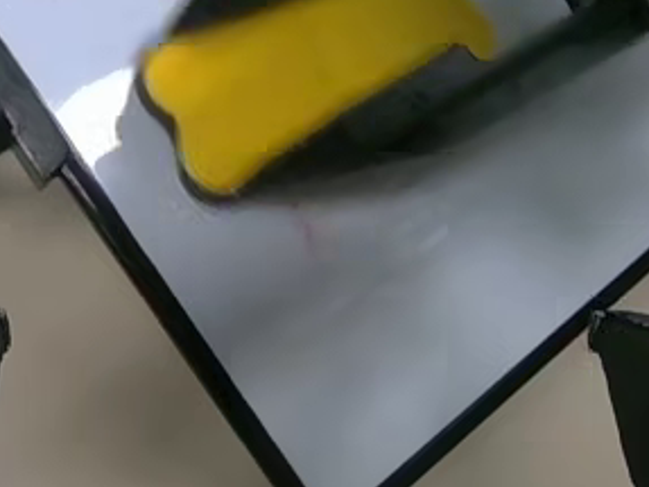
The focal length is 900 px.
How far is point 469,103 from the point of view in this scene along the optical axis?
0.164 metres

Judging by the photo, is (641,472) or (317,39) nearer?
(641,472)

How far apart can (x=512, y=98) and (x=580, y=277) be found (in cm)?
5.7

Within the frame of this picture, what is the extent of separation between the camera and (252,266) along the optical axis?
0.588ft

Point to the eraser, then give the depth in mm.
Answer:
[313, 55], 166 mm

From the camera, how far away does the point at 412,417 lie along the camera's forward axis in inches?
7.43

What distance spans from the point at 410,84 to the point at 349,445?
0.073 meters

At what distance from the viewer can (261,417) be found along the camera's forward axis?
0.577ft

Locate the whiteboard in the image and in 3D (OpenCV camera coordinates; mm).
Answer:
[412,282], at (18, 8, 193)

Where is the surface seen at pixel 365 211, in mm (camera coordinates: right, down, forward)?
(8, -7, 190)

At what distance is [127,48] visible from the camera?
0.175 metres

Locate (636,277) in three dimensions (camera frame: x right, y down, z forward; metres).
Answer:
(0.071, 0.008, 0.212)

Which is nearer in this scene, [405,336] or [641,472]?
[641,472]

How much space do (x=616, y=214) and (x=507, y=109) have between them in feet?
0.184

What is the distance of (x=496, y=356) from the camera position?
0.651 ft

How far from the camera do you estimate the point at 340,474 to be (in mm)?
180

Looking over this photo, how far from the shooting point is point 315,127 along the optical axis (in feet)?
0.549
